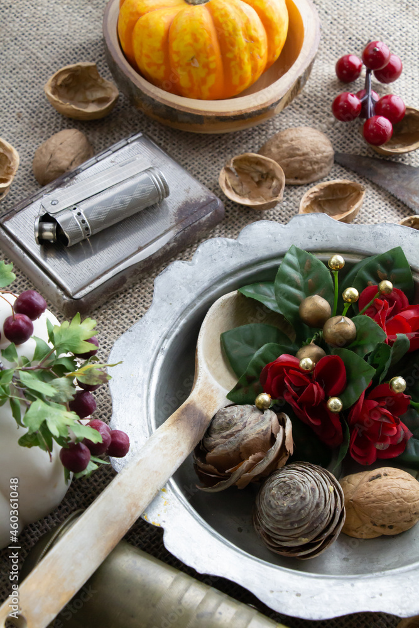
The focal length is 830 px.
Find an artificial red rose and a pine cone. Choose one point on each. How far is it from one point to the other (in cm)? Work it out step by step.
Artificial red rose: at (309, 392), depth ~ 28.5 cm
Pine cone: at (242, 446), depth ~ 28.3 cm
Gap in the image plane ~ 2.9 cm
Depth gap = 28.5 - 28.3 = 0.2 cm
Straight-line distance = sqrt(gap in the image plane**2 + depth gap**2) = sqrt(2.9**2 + 0.2**2) = 2.9 cm
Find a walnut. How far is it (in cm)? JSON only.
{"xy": [300, 154], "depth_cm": 40.3}
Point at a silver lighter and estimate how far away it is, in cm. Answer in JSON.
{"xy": [98, 201], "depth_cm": 36.9}
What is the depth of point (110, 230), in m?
0.38
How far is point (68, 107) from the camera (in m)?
0.41
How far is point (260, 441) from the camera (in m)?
0.28
